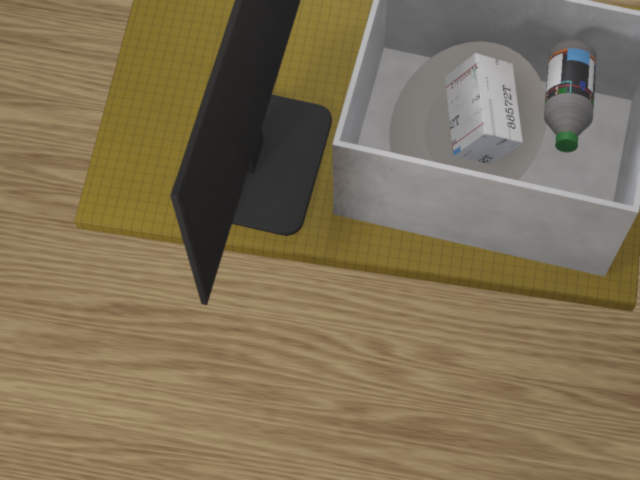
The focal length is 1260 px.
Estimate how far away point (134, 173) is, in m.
1.873
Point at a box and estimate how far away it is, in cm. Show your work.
Position in the image: (483, 109)
Endpoints: (477, 54), (489, 163)
Span in pixels = sqrt((489 - 477)^2 + (163 - 54)^2) = 110 px
True span ≈ 15.2 cm
Distance = focal length * true span / span in pixels = 1260 * 15.2 / 110 = 174.1 cm
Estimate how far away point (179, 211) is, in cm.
140.2
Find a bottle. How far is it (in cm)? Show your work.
Position in the image: (570, 92)
Endpoints: (546, 95), (593, 97)
Span in pixels = sqrt((593 - 546)^2 + (97 - 95)^2) = 47 px
True span ≈ 6.2 cm
Distance = focal length * true span / span in pixels = 1260 * 6.2 / 47 = 166.2 cm
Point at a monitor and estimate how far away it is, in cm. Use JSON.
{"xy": [243, 143], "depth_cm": 167.2}
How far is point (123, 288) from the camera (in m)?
2.544
